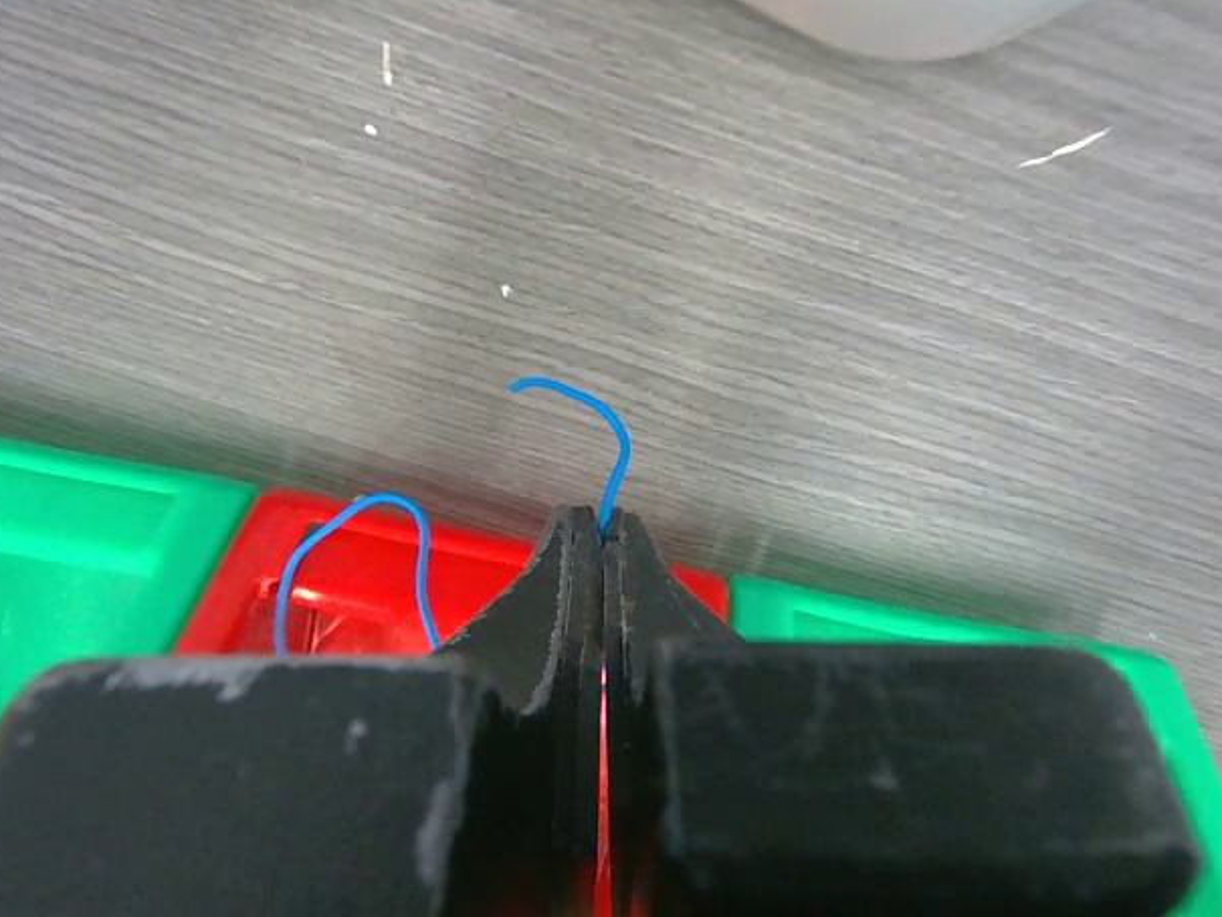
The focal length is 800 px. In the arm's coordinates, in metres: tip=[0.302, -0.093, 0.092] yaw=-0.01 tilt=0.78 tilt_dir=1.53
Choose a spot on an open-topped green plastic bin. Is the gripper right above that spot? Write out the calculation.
Open-topped green plastic bin: at (770, 613)
Where the gripper would land: (594, 475)
Gap right in the picture ≈ 0.043 m
Gap up in the picture ≈ -0.029 m
Picture right, in the arm's axes = (cos(yaw), sin(yaw)) = (cos(-0.01), sin(-0.01)) = (1.000, -0.010)
Picture up, in the arm's axes = (-sin(yaw), cos(yaw)) = (0.010, 1.000)
Move = gap right · picture right + gap up · picture up = 0.043 · (1.000, -0.010) + (-0.029) · (0.010, 1.000) = (0.043, -0.029) m
New position = tip + move = (0.302, -0.093) + (0.043, -0.029) = (0.345, -0.122) m
Length of the move = √(0.043² + (-0.029)²) = 0.052 m
Lined up (within 0.02 m)? 0.052 ≥ 0.02, so no
